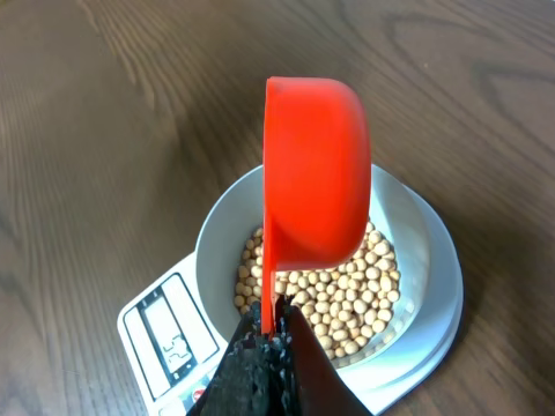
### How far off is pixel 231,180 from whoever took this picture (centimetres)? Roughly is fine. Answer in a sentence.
Pixel 231,180 has a depth from the camera of 33 cm.

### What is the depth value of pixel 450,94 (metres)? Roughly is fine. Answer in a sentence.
The distance from the camera to pixel 450,94 is 0.32 m.

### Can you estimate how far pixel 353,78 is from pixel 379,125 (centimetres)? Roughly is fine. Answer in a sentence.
The distance separating pixel 379,125 and pixel 353,78 is roughly 6 cm.

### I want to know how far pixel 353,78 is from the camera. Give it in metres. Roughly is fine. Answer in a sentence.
The camera sees pixel 353,78 at a depth of 0.36 m.

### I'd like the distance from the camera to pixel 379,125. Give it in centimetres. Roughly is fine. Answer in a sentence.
Along the camera's viewing axis, pixel 379,125 is 32 cm out.

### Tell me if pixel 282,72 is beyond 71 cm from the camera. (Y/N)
N

